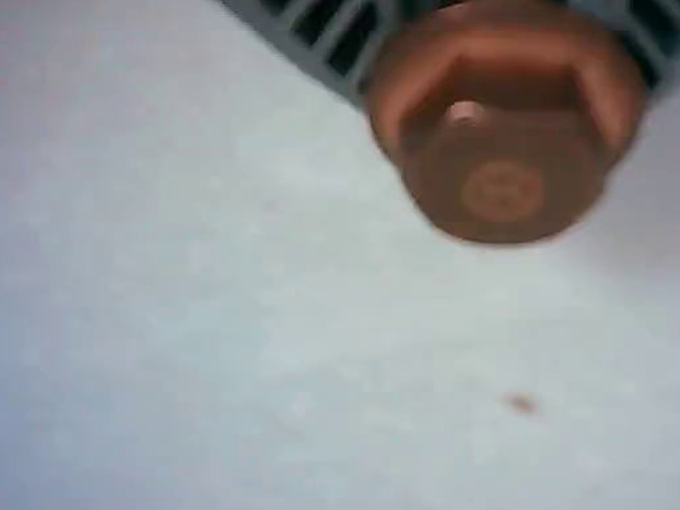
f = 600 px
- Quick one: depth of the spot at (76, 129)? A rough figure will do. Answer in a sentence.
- Looking through the camera, the spot at (76, 129) is about 13 centimetres away.
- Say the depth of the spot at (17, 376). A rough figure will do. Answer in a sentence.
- The z-distance from the camera to the spot at (17, 376) is 16 centimetres.
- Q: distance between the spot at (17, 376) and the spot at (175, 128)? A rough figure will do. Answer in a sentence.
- The distance of the spot at (17, 376) from the spot at (175, 128) is about 8 centimetres.
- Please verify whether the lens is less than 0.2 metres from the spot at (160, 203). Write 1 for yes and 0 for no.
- 1
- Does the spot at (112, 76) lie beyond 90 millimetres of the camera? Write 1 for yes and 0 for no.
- 1
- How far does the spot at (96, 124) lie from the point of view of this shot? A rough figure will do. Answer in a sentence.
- The z-distance from the camera to the spot at (96, 124) is 13 centimetres.
